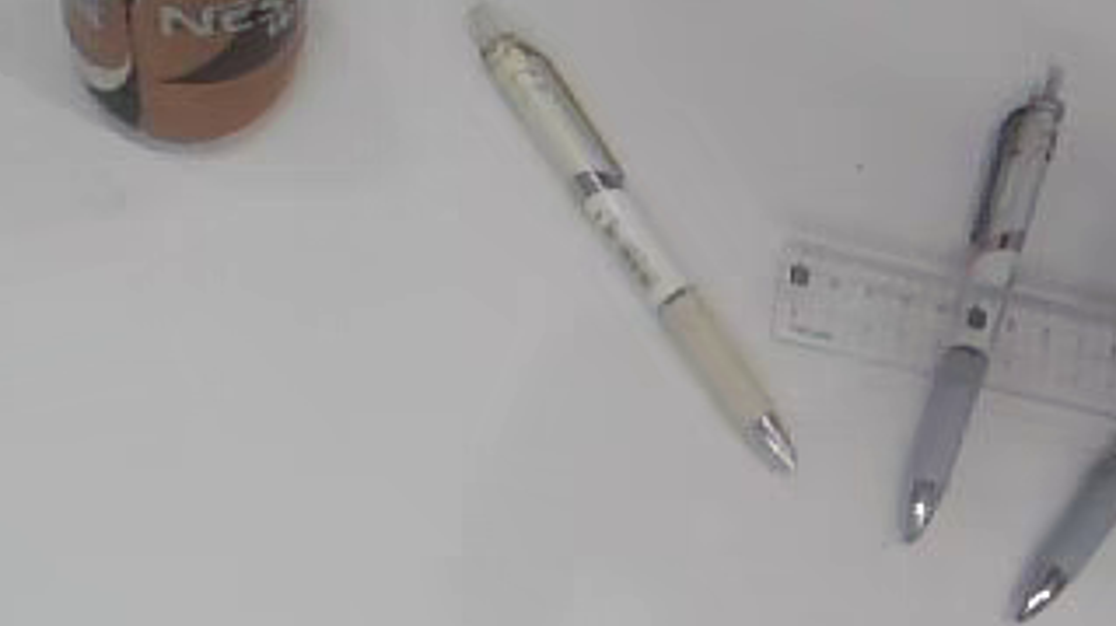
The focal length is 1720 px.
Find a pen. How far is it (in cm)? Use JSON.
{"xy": [530, 85], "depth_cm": 45.6}
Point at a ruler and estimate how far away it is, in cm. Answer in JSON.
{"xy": [1068, 351], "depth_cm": 47.8}
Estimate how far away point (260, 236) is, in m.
0.44
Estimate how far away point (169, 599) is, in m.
0.41
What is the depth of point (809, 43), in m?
0.48
